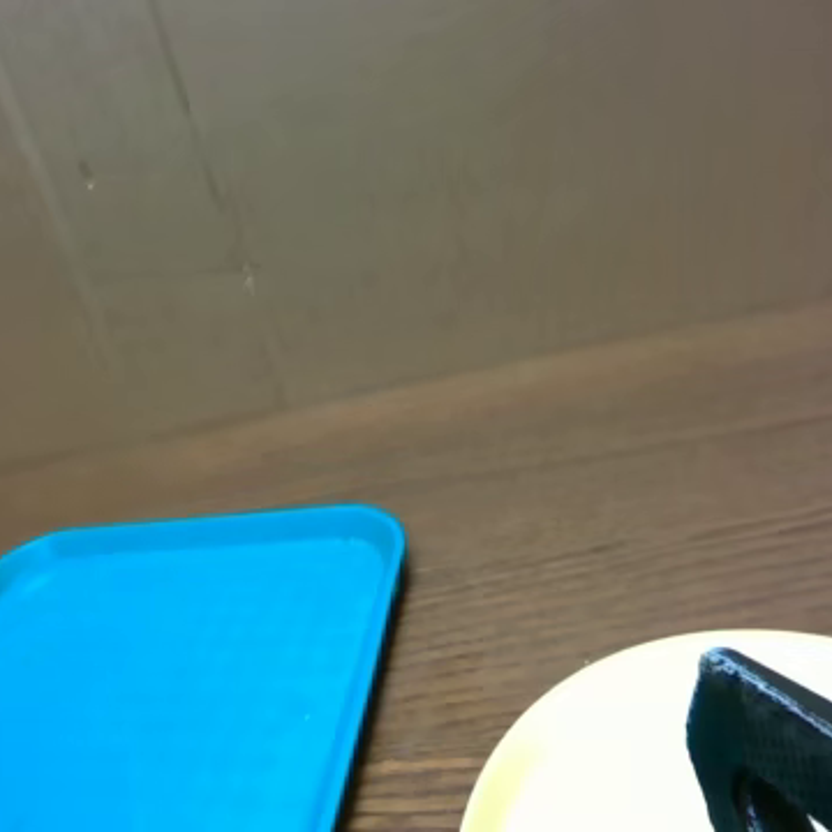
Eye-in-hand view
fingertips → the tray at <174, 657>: 12.7 inches
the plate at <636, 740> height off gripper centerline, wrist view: down: 5.7 inches
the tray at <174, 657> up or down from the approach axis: down
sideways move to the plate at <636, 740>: right: 4.3 inches
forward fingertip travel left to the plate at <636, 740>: 4.8 inches
